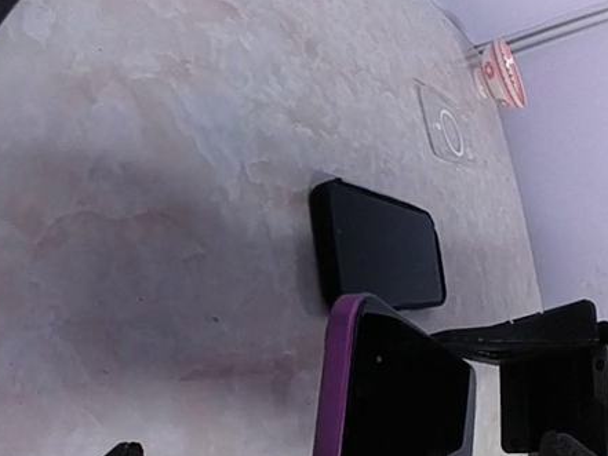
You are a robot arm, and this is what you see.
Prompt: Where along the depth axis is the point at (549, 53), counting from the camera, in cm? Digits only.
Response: 79.3

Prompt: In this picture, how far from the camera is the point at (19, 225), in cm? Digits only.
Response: 14.0

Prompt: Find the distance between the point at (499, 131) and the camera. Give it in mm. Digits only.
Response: 741

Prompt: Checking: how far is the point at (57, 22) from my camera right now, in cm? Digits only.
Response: 16.3

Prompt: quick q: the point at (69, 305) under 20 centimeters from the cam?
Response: yes

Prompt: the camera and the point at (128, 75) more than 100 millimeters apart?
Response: yes

